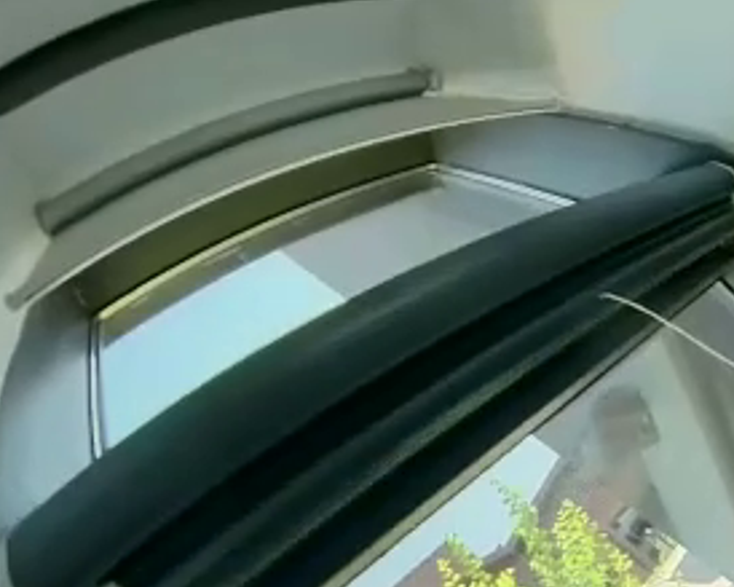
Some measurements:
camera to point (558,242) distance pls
About 28.3 centimetres

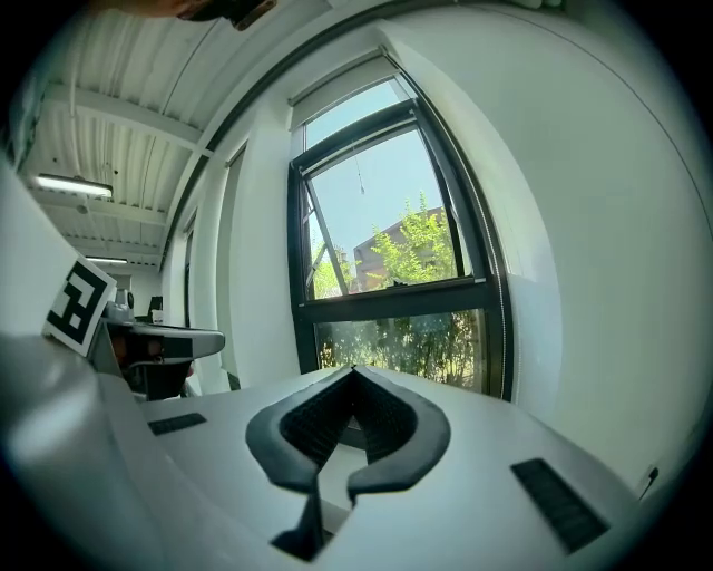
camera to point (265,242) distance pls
About 64.3 centimetres

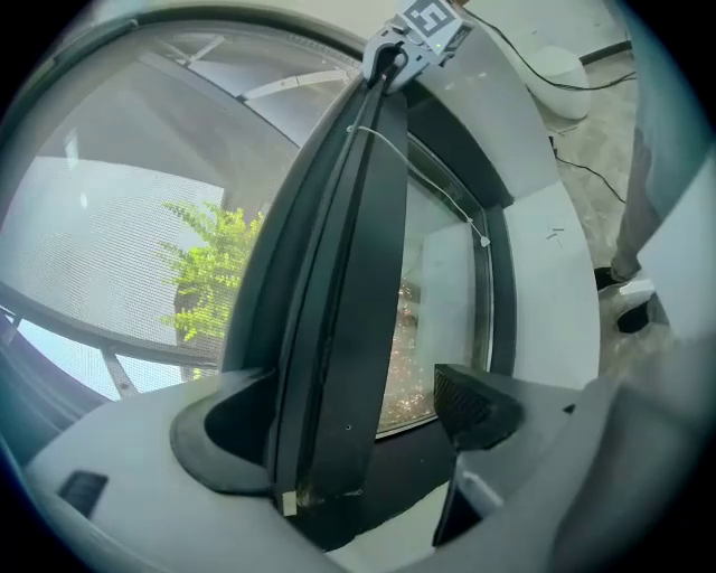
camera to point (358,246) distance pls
About 13.7 centimetres

